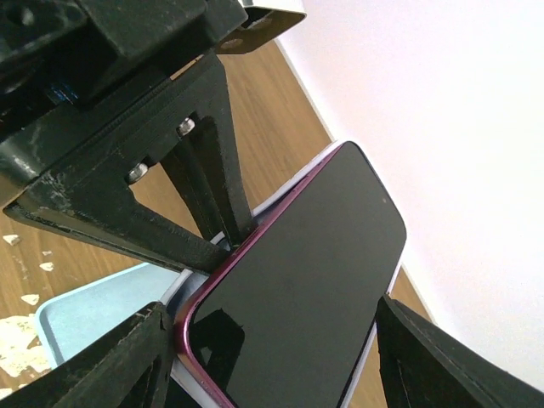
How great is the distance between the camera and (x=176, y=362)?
3.73 inches

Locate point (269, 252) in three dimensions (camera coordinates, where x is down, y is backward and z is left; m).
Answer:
(0.017, -0.122, 0.002)

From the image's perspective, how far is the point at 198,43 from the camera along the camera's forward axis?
0.272 ft

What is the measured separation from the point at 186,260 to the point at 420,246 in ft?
1.686

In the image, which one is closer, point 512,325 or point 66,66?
point 66,66

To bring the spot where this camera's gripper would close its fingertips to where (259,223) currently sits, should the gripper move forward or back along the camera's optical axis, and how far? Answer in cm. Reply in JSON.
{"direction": "forward", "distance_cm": 3.6}

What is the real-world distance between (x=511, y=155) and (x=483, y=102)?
76 millimetres

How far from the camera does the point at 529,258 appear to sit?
434mm

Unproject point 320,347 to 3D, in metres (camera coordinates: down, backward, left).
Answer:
(0.055, -0.128, -0.018)

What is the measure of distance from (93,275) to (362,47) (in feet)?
1.599

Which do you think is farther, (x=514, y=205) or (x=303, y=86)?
(x=303, y=86)

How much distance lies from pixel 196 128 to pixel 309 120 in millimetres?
475

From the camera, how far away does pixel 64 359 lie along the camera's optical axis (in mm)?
251

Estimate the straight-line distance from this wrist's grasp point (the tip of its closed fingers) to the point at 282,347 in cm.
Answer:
2.5

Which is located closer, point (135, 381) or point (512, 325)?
point (135, 381)

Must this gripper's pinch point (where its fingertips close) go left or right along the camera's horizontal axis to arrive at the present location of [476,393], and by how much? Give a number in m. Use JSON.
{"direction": "right", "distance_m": 0.031}

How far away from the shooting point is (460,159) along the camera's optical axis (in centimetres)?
46.2

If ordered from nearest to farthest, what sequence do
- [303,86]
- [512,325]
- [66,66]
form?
[66,66] < [512,325] < [303,86]

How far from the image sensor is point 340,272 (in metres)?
0.149

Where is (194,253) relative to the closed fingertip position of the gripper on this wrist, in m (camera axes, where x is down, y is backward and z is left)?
(-0.018, -0.010, 0.025)

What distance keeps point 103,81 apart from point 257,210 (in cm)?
8.4

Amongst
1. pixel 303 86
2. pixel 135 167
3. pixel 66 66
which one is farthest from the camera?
pixel 303 86

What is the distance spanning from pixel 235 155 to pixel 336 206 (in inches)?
2.57

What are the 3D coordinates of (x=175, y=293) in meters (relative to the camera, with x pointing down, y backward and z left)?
(0.028, -0.106, 0.031)

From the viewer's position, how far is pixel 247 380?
0.102m

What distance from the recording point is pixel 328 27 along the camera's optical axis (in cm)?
55.2

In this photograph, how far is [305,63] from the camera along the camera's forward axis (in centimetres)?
60.4
